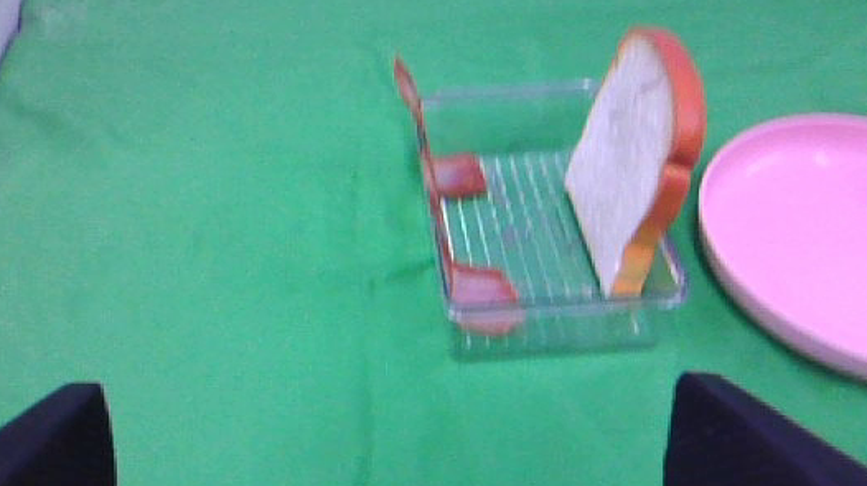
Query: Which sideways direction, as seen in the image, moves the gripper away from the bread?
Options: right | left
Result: left
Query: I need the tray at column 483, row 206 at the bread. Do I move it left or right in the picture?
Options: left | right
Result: right
